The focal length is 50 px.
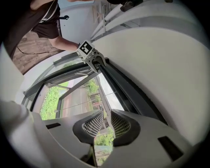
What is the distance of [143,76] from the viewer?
0.200 meters

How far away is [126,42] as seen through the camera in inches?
8.59

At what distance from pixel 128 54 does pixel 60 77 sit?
656mm

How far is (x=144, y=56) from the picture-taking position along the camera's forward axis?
0.161 metres

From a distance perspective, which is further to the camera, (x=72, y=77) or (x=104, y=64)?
(x=72, y=77)

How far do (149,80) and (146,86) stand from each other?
0.036m

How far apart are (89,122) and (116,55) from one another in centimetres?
43.5

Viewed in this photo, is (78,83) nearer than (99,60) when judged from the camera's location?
No

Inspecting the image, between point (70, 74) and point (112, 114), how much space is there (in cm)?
55.4

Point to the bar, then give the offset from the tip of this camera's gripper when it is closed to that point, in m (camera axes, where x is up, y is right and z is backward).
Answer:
(122, 85), offset (0.051, 0.099, -0.158)

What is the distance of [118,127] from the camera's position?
74 millimetres

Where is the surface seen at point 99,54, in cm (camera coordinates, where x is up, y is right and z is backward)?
(18.8, -3.3, -27.3)

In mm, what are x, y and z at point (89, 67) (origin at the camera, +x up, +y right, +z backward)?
(181, -159, -481)

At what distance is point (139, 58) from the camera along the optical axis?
0.192m

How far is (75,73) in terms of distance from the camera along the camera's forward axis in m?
0.469

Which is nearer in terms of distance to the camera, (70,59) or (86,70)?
(86,70)

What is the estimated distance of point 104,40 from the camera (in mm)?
454

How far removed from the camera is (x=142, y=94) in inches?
8.51
